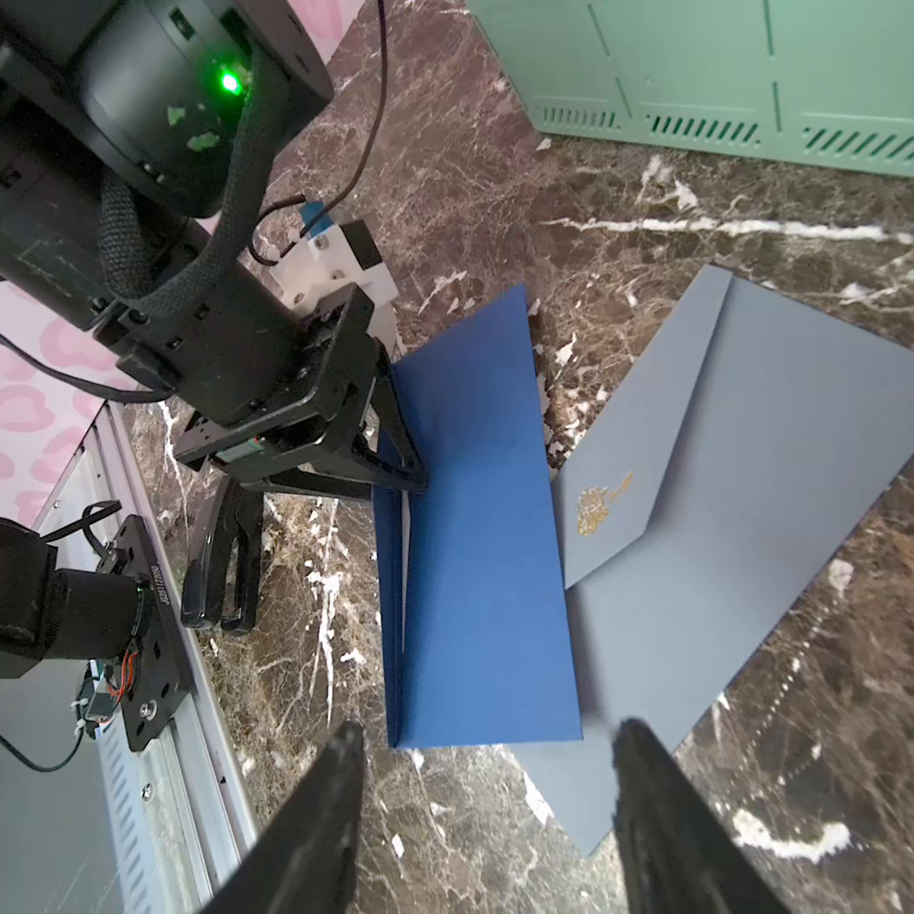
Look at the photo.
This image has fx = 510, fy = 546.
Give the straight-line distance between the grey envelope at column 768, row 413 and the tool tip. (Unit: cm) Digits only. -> 17.7
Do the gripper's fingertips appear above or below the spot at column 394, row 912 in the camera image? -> above
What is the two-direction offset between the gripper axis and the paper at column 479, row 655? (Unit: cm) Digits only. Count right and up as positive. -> [-0.5, -10.2]
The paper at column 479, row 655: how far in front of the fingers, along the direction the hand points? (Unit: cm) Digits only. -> 11.9
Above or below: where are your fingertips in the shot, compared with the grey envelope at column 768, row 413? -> below
